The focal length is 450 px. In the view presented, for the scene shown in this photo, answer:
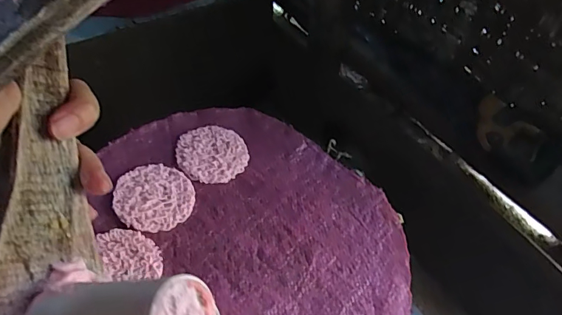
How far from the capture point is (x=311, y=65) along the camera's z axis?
79.7 centimetres

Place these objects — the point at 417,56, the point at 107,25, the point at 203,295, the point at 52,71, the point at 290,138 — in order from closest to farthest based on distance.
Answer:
1. the point at 203,295
2. the point at 52,71
3. the point at 290,138
4. the point at 107,25
5. the point at 417,56

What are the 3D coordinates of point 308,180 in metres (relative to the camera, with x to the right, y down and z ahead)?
(0.031, 0.026, 0.506)

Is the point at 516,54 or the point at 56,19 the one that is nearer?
the point at 56,19

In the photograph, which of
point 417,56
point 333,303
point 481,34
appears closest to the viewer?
point 333,303

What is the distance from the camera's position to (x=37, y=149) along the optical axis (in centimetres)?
22.0

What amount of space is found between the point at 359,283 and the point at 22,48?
0.34 metres

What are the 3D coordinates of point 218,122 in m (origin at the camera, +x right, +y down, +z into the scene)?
(-0.075, -0.042, 0.539)

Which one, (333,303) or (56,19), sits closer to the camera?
(56,19)

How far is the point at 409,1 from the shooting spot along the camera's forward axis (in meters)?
0.77

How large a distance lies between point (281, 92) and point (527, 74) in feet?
1.28

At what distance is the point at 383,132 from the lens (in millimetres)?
845

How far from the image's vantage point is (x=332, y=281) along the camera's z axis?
427mm

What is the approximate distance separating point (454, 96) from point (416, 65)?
0.10 metres

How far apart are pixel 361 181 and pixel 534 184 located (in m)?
0.26

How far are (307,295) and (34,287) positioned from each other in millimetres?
262

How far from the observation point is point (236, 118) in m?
0.54

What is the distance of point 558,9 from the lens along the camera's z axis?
0.58 meters

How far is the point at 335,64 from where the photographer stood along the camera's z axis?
2.637 feet

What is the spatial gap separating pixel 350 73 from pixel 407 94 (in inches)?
5.41

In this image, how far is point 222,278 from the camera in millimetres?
426

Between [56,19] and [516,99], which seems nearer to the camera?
[56,19]

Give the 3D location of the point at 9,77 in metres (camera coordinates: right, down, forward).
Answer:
(-0.117, -0.034, 0.194)
